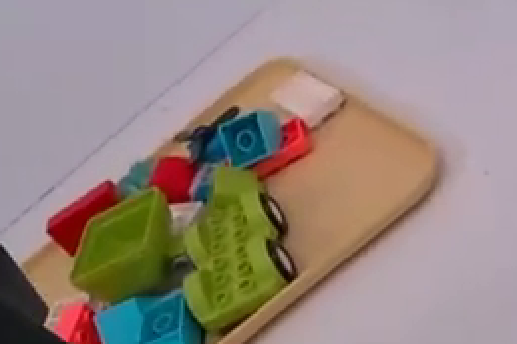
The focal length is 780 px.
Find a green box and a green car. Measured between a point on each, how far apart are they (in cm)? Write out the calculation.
Green box: pixel (126, 249), depth ≈ 49.9 cm
Green car: pixel (237, 261), depth ≈ 44.9 cm
Difference across the image ≈ 7.2 cm
Depth difference = 49.9 − 44.9 = 5.0 cm
Straight-line distance = √(difference across the image² + depth difference²) = √(7.2² + 5.0²) = 8.8 cm
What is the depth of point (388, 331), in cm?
38.1
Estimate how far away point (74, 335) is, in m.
0.489
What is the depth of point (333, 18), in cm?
65.9
